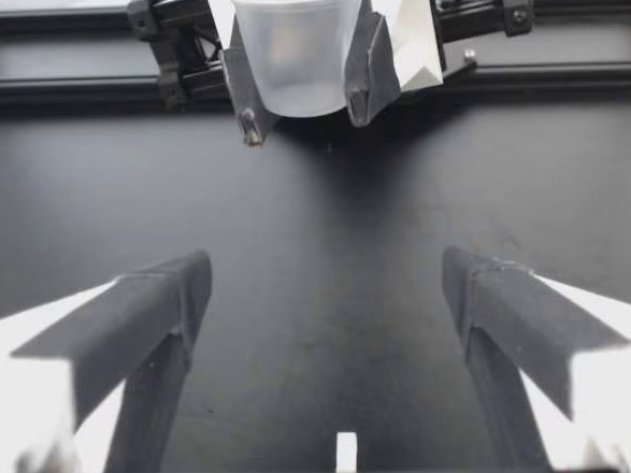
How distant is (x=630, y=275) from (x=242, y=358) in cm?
22.0

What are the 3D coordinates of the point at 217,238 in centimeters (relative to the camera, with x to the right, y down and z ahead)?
(-6.2, 0.1, 43.7)

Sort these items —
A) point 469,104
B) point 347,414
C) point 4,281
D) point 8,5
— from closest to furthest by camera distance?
1. point 347,414
2. point 4,281
3. point 469,104
4. point 8,5

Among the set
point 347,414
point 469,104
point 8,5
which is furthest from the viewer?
point 8,5

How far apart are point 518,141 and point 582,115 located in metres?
0.064

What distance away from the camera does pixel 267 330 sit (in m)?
0.370

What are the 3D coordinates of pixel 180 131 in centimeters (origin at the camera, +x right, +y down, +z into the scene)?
(-10.7, -8.3, 54.7)

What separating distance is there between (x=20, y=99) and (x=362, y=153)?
0.315 meters

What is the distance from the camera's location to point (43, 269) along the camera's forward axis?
0.426 m

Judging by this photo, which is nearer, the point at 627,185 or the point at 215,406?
the point at 215,406

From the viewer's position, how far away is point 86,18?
28.80 inches

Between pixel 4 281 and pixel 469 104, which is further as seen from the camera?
pixel 469 104

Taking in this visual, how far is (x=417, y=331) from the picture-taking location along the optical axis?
36.1 cm

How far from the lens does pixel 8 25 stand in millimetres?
743

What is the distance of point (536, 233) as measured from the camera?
415mm

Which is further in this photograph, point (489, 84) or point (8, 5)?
point (8, 5)

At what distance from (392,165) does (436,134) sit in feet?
0.173

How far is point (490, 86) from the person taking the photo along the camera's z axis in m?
0.558

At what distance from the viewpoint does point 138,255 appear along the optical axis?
0.429 metres

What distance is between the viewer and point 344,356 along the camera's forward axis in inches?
13.84

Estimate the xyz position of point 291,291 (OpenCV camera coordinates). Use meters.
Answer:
(-0.013, 0.032, 0.393)

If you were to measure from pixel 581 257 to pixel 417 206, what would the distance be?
4.20 inches

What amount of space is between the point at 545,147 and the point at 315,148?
0.167 meters
